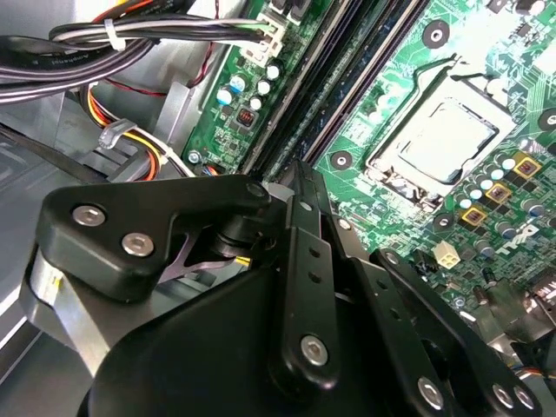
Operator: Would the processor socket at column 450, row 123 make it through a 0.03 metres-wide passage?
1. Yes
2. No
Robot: 2.
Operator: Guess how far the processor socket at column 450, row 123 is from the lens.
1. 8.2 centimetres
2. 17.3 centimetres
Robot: 2.
